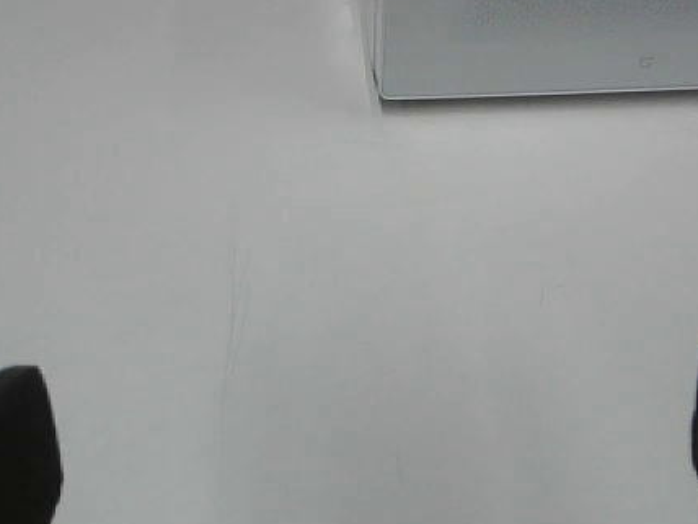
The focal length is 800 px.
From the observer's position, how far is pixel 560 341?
0.434 m

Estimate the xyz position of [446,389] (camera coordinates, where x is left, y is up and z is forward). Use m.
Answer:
(-0.050, -0.065, 0.419)

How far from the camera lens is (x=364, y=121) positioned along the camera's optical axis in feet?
1.785

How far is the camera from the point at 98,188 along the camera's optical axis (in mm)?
511

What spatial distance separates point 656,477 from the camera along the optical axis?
387 mm

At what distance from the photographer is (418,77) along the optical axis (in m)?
0.516

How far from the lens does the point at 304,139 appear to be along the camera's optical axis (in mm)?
535

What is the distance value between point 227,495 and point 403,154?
0.796 ft

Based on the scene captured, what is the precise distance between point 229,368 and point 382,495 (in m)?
0.105

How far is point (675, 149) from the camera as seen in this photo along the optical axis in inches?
20.43

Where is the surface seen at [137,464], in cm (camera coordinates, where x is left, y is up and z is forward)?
(10.1, -9.6, 40.0)

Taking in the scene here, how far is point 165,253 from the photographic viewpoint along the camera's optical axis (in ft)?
1.569

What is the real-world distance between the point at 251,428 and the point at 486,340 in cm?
13.2

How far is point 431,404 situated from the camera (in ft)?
1.357

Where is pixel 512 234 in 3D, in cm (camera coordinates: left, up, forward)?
(-9.9, 1.7, 48.0)

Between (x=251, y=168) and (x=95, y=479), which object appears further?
(x=251, y=168)

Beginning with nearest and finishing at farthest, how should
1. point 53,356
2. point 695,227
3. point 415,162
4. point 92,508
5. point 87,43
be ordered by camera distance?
1. point 92,508
2. point 53,356
3. point 695,227
4. point 415,162
5. point 87,43

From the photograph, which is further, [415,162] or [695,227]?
[415,162]

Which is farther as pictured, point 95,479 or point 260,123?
point 260,123

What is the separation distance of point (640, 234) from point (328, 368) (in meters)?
0.205

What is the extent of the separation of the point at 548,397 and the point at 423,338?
72 mm

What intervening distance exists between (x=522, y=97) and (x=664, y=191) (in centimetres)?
11.8

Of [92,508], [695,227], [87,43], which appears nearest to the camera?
[92,508]
